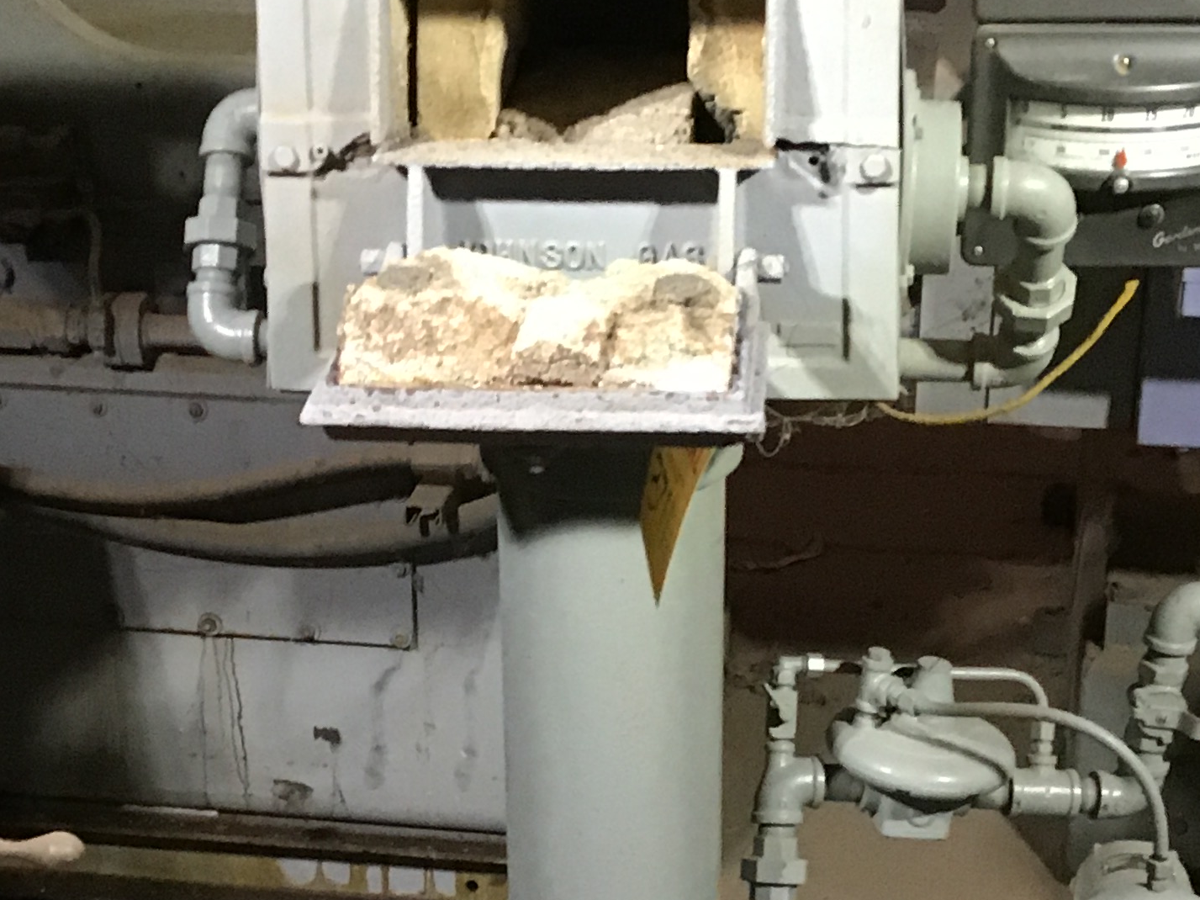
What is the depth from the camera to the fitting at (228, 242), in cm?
145.3
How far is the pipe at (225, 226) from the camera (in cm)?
145.3
